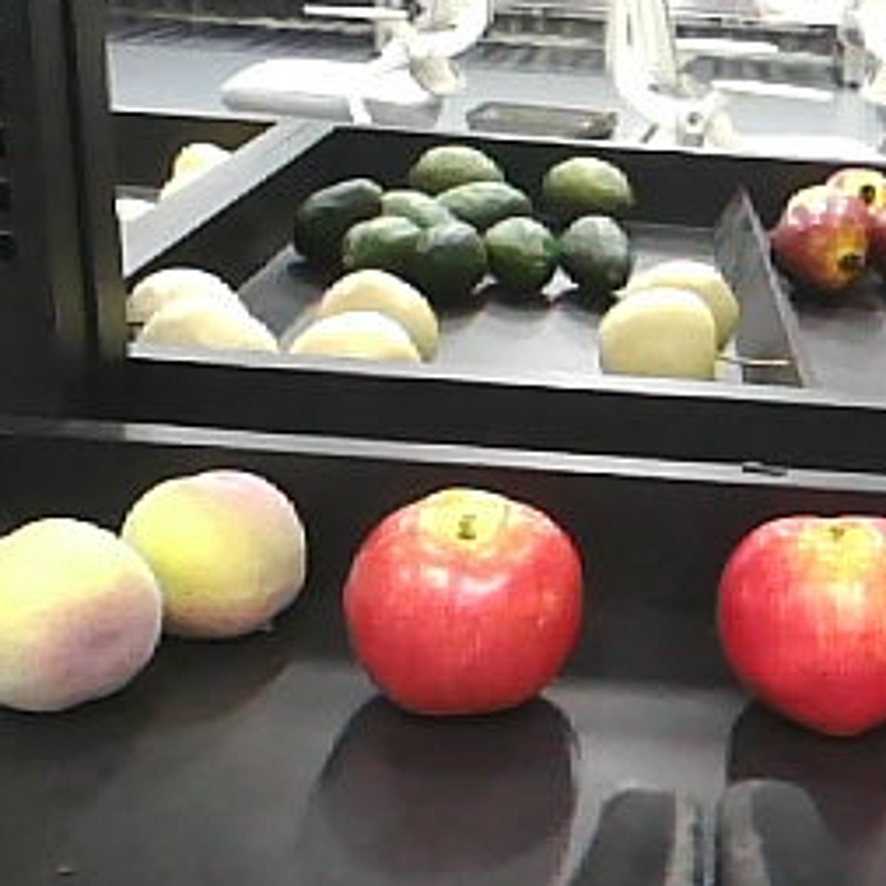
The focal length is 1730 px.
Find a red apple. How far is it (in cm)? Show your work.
Location: (460, 597)
Opposite edges: (344, 600), (579, 600)
Span in pixels = 579 − 344 = 235 px
Real span ≈ 9.5 cm
Depth = focal length × real span ÷ span in pixels = 1730 × 9.5 ÷ 235 = 69.9 cm
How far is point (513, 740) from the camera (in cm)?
71.5
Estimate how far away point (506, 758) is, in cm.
70.3
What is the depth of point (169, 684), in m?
0.743
